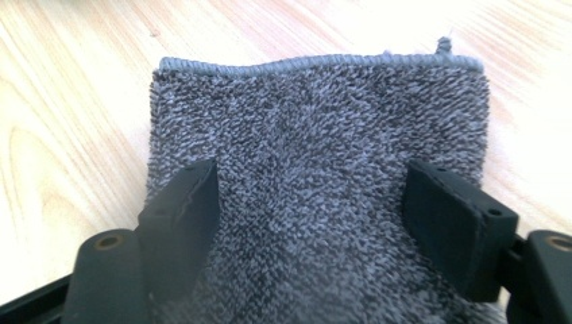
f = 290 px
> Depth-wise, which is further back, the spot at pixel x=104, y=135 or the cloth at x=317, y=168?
The spot at pixel x=104, y=135
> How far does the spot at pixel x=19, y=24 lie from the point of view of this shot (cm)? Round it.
17 centimetres
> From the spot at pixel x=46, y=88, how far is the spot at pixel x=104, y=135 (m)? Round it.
0.05 metres
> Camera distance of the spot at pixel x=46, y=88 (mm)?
147 millimetres
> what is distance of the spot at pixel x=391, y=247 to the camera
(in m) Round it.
0.09 metres
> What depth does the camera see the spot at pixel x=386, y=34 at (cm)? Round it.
16 centimetres
